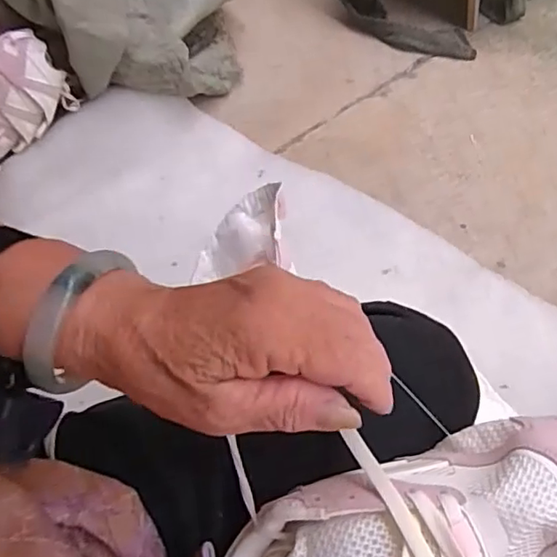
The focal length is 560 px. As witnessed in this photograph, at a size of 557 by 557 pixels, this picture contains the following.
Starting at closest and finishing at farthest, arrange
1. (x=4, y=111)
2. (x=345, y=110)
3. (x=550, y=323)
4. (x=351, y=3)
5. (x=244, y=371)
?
(x=244, y=371) → (x=550, y=323) → (x=4, y=111) → (x=345, y=110) → (x=351, y=3)

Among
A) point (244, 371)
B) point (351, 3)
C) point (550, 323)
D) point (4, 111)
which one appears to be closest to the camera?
point (244, 371)

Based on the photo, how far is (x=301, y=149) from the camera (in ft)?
3.580

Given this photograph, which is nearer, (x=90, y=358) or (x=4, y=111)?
(x=90, y=358)

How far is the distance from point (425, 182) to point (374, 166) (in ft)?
0.328

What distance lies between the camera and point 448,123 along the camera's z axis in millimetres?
1075

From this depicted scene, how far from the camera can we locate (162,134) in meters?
1.102

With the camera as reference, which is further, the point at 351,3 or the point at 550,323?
the point at 351,3

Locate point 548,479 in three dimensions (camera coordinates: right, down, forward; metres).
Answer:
(0.137, 0.101, 0.272)

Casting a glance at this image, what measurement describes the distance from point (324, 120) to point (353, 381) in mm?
950

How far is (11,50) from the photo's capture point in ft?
3.239

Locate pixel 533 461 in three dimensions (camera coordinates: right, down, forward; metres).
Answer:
(0.131, 0.093, 0.278)

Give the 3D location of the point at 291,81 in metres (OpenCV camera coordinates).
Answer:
(0.034, -0.417, 1.175)

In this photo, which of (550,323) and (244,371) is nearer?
(244,371)

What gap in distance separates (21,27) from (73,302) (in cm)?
91.7

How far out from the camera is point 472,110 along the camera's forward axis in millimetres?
1087

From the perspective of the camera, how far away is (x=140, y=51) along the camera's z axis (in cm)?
102.3

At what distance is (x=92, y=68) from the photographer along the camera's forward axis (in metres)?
1.032

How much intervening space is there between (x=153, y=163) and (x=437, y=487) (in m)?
0.919

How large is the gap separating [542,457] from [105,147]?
100.3 cm

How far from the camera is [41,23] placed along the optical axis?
99.7 centimetres

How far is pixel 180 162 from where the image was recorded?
42.77 inches

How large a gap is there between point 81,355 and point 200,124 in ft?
3.030
